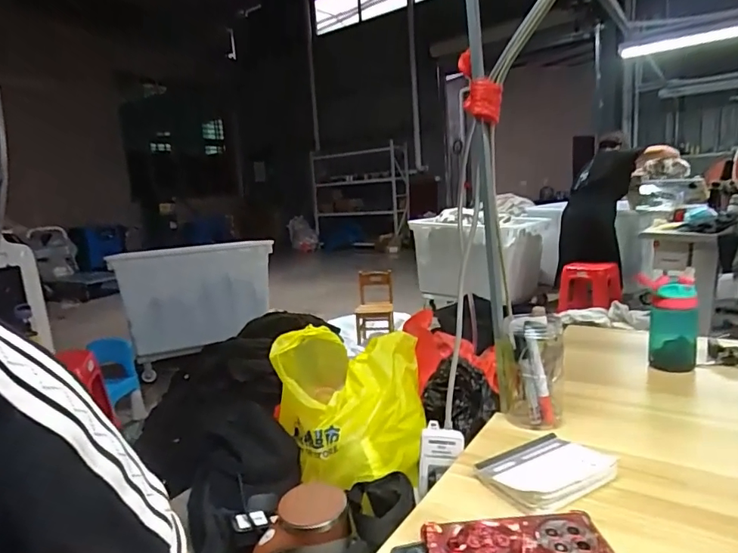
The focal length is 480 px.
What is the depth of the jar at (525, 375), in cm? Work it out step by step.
Endpoints: (534, 311), (534, 429)
Real size ≈ 17.5 cm
Apparent size = 429 - 311 = 118 px
Depth = focal length × real size / apparent size = 480 × 17.5 / 118 = 71.2 cm
